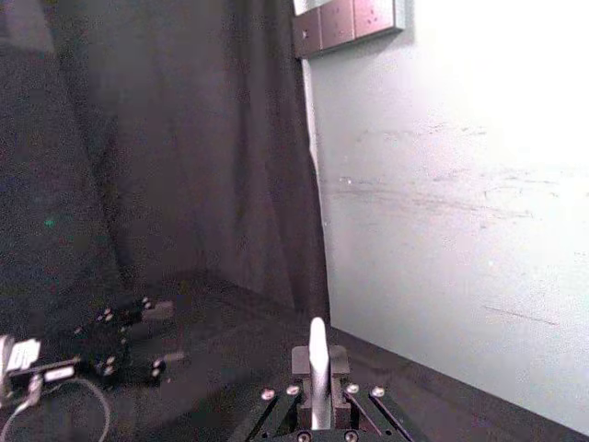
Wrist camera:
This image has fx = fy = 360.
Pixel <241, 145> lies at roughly 865 millimetres from the camera.
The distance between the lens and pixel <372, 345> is 506 millimetres.
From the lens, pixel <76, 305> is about 755 millimetres away.
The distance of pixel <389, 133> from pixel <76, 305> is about 748 millimetres.
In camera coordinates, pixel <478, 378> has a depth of 742 millimetres.
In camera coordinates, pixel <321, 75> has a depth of 847 millimetres.
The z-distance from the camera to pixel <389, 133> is 757 millimetres.
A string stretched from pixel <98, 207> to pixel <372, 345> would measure 611 millimetres.
